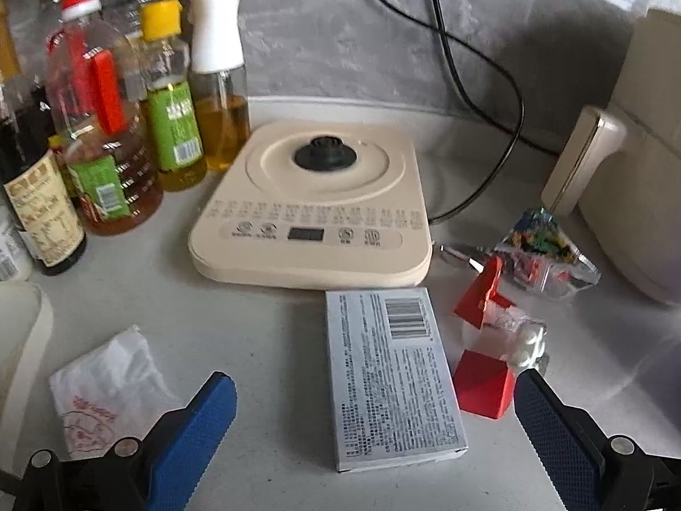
Question: If a marble started at the crumpled white bag at (103, 390) and rolled straight toward the left edge of the photo, would it cross the photo's centre line?
Answer: no

Question: If you covered the left half of this photo with your hand, would most of the crumpled white bag at (103, 390) still be visible?
Answer: no

